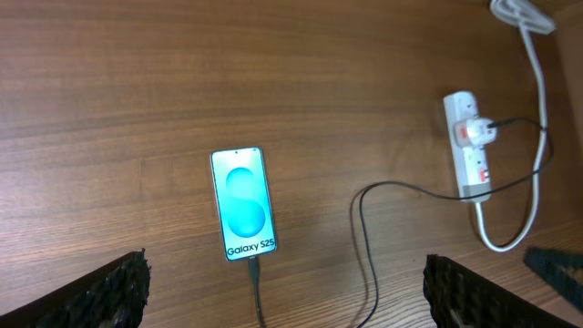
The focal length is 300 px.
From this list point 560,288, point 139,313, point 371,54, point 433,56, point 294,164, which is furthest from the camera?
point 433,56

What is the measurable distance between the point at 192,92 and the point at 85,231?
8.43 inches

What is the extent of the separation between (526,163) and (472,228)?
0.225m

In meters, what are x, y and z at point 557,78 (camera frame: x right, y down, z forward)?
(0.649, -0.211, 0.714)

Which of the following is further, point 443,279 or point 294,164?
point 294,164

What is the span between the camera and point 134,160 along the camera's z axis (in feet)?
1.201

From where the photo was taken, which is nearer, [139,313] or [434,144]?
[139,313]

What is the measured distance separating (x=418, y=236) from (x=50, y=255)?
51.7 centimetres

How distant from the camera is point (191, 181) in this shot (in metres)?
0.386

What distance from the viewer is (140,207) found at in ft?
1.185

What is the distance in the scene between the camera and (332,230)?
17.64 inches

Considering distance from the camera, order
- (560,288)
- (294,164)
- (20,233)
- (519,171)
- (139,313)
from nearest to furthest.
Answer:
1. (139,313)
2. (560,288)
3. (20,233)
4. (294,164)
5. (519,171)

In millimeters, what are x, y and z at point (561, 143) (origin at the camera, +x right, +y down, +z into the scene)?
(632, -51, 685)

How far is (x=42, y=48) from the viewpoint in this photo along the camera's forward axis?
0.347 metres

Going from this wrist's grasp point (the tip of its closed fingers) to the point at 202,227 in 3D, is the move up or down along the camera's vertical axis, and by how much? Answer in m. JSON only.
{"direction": "down", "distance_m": 0.047}

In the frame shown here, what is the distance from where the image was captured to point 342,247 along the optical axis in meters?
0.450

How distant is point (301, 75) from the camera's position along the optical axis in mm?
465

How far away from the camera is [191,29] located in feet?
1.356

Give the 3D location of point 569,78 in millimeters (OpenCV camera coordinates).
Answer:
(690, -214, 727)

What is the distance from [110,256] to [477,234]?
0.601 meters

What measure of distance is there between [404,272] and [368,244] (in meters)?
0.085

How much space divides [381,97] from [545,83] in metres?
0.487

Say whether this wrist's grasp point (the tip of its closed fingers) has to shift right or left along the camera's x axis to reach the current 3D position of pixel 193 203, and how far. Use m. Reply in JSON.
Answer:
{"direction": "left", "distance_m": 0.127}

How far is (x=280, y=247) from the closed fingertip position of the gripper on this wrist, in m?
0.331

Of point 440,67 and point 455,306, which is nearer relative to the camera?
point 455,306

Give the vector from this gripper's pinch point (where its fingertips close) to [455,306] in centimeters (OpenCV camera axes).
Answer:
(4.7, 0.6, -1.3)

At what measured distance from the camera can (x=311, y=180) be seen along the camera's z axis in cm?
44.7
